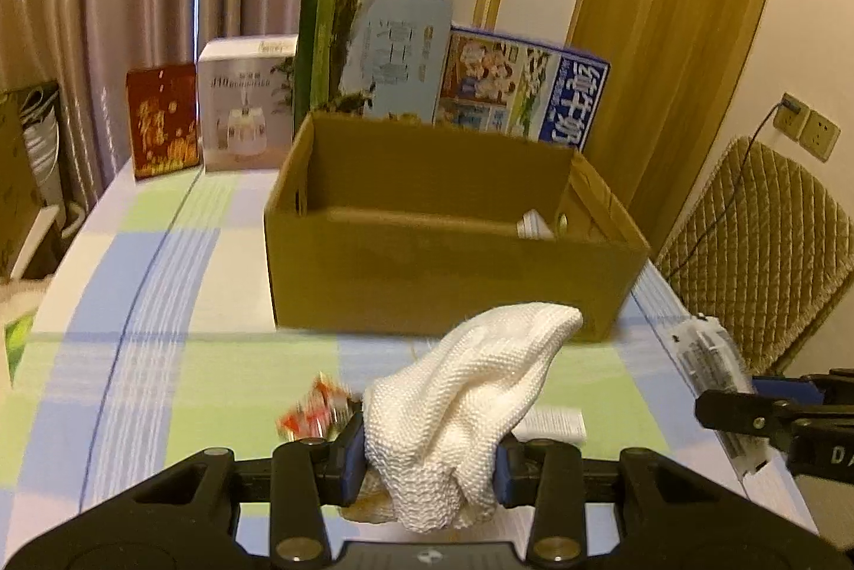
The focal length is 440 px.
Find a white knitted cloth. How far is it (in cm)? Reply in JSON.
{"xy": [438, 416], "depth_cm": 11.9}
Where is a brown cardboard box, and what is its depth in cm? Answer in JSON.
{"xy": [350, 261], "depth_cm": 34.3}
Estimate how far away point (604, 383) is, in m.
0.414
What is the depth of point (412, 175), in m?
0.514
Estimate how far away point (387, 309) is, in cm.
38.4
